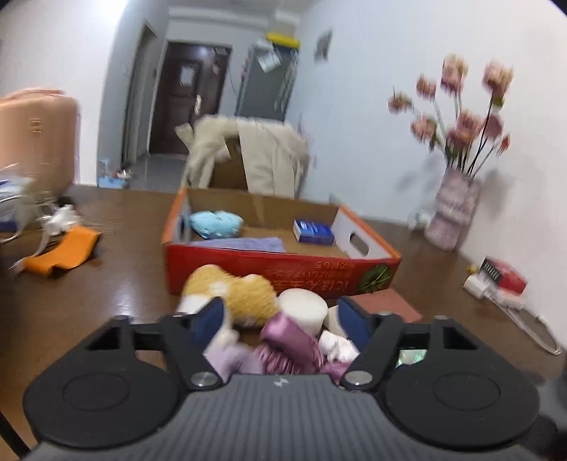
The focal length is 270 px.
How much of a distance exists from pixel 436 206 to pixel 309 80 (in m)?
2.01

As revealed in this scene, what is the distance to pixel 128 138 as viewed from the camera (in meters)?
3.12

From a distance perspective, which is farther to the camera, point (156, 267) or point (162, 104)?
point (162, 104)

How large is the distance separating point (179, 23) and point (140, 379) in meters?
5.03

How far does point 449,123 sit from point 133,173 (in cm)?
345.3

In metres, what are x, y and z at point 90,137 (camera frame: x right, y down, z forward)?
(-1.906, -0.982, 1.979)

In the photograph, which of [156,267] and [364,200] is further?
[364,200]

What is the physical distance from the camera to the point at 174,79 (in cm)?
364.4

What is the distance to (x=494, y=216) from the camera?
23.13 inches

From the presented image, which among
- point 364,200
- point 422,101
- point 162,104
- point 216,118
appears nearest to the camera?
point 422,101

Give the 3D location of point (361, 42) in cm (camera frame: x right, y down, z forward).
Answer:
(49.9, -123.1, 129.9)

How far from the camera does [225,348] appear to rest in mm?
199

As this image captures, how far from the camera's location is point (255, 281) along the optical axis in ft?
0.91

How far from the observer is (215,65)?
371.0 centimetres

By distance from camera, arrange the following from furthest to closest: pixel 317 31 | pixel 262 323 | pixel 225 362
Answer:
1. pixel 317 31
2. pixel 262 323
3. pixel 225 362

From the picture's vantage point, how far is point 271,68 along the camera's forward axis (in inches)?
99.10

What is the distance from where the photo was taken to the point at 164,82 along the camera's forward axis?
3.61 m

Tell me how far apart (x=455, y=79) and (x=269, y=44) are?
266.4 cm

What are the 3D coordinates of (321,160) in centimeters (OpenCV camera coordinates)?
(27.6, -54.1, 182.3)

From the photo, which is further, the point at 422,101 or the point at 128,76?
the point at 128,76

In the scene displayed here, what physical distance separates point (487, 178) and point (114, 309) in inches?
36.51

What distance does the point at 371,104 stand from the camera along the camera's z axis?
4.083 feet

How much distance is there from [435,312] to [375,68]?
1.35 metres
